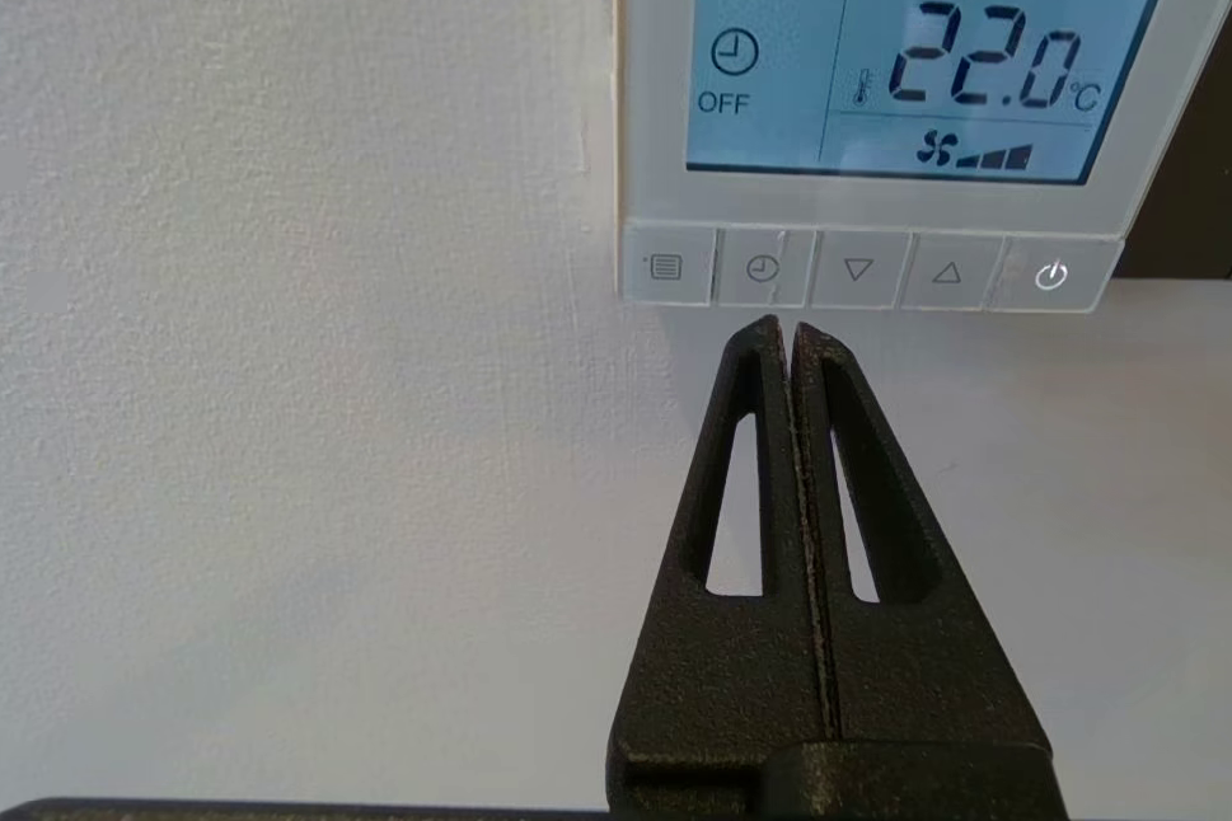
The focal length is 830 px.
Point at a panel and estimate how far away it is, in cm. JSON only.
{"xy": [656, 60], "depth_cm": 11.4}
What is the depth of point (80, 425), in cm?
15.9
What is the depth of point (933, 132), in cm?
12.5
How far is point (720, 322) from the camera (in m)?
0.163
